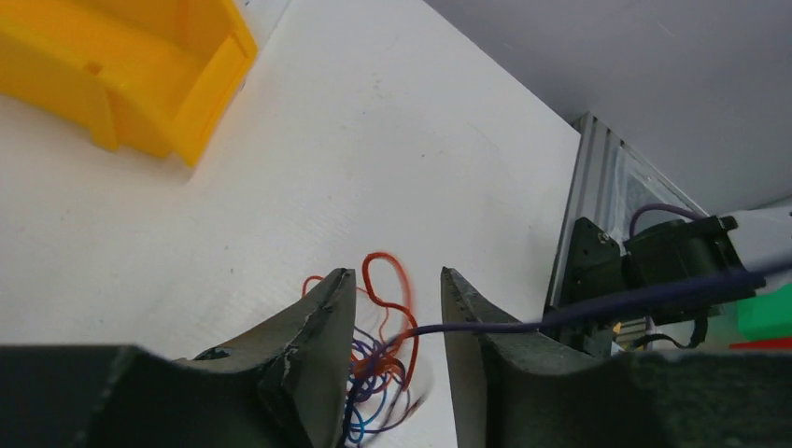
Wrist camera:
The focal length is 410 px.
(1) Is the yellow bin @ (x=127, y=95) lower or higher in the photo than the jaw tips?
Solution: The yellow bin @ (x=127, y=95) is higher in the photo.
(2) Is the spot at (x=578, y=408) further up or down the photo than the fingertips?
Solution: In the photo, the spot at (x=578, y=408) appears further down.
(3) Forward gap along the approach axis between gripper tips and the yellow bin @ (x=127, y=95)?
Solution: Approx. 11.9cm.
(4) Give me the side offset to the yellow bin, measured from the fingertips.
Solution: Roughly 15.2cm left.
